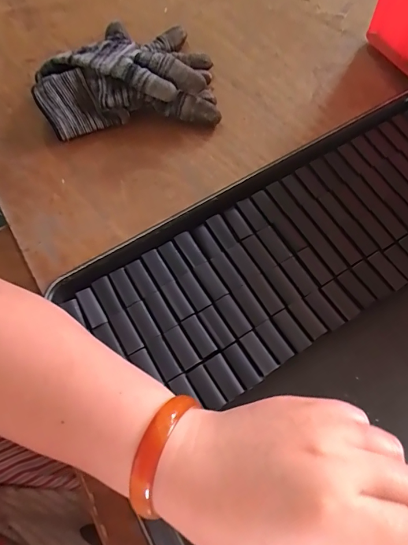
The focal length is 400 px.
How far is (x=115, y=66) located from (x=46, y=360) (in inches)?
10.35

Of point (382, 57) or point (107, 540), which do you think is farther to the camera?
point (382, 57)

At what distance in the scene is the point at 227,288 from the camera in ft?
1.00

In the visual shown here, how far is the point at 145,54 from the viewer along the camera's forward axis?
356mm

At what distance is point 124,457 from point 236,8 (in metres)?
0.46

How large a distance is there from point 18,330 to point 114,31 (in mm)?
323

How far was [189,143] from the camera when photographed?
378 millimetres

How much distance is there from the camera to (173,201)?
35.9cm

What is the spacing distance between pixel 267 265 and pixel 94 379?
0.16 metres

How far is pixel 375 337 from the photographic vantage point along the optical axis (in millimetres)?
294

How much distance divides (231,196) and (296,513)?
0.771 ft

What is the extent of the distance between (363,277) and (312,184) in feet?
0.29

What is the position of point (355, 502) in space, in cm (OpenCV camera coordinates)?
(6.2, 9.4, 16.4)

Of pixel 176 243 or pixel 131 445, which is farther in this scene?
pixel 176 243

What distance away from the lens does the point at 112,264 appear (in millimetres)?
316

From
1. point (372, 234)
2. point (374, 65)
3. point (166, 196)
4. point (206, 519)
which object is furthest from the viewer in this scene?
point (374, 65)

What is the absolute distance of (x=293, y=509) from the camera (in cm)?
16.3

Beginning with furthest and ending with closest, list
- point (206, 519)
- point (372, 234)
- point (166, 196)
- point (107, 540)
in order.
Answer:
point (166, 196) > point (372, 234) > point (107, 540) > point (206, 519)

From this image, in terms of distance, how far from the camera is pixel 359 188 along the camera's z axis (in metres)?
0.33

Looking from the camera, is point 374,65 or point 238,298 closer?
point 238,298

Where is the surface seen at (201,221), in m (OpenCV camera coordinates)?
(-0.002, -0.042, 0.329)

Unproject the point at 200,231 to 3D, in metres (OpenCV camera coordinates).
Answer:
(-0.003, -0.033, 0.327)

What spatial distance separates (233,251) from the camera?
0.32 m
